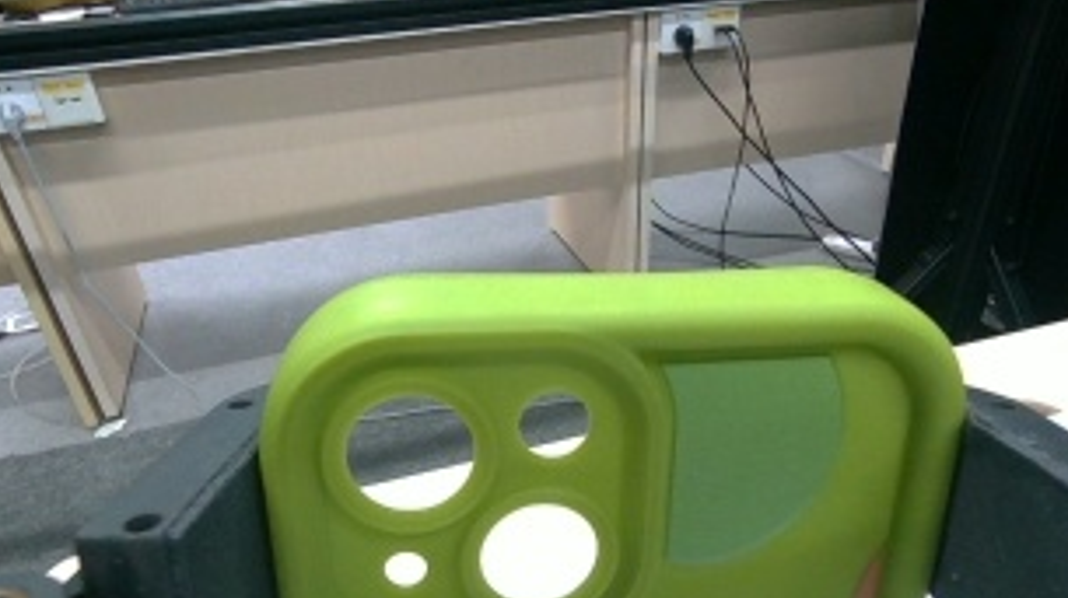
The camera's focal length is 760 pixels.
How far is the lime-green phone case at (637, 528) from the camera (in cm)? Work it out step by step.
Physical span ≈ 7.5 cm
Edges: (271, 528), (940, 528)
Apparent span = 940 - 271 = 669 px
Distance from the camera = focal length · physical span / apparent span = 760 · 7.5 / 669 = 8.5 cm
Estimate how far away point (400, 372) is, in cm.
7.7
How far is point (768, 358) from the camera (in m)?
0.080
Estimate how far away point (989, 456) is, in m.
0.082
